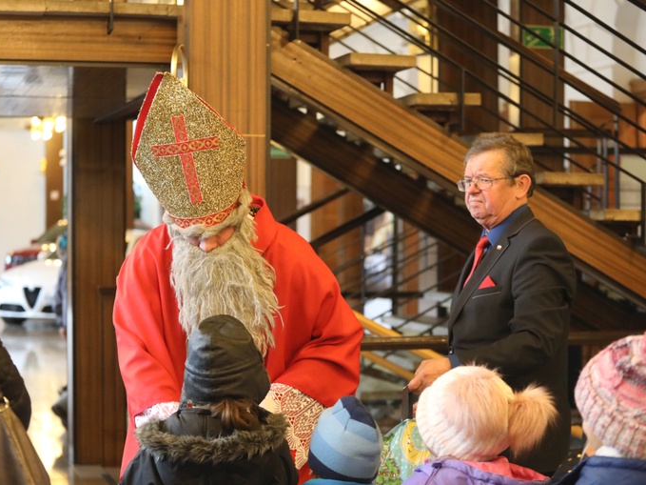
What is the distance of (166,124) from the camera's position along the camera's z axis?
256cm

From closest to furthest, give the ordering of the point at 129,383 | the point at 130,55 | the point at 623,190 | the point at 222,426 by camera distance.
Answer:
the point at 222,426, the point at 129,383, the point at 130,55, the point at 623,190

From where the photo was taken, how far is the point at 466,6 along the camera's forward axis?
8.44 m

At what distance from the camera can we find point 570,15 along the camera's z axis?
832 centimetres

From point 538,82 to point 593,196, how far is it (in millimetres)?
2158

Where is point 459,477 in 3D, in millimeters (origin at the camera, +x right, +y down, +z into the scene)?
(261, 451, 1941)

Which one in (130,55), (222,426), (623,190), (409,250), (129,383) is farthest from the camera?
(409,250)

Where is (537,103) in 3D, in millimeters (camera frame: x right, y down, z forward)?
(1532, -994, 7235)

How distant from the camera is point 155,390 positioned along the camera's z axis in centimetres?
252

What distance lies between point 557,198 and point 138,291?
2.47 meters

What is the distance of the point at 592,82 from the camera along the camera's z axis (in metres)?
8.19

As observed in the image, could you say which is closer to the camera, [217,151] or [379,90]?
[217,151]

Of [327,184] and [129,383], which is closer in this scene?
[129,383]

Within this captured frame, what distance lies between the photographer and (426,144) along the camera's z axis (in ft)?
14.5

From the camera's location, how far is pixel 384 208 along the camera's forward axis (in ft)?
19.0

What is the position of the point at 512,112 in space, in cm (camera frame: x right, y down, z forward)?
(165, -113, 883)

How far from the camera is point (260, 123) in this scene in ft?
12.3

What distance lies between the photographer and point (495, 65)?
4748 millimetres

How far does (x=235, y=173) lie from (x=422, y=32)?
6.94 meters

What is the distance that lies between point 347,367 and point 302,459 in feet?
0.89

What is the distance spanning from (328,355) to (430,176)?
6.25 feet

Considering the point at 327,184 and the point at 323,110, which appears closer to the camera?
the point at 323,110

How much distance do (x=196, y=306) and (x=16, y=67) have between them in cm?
171
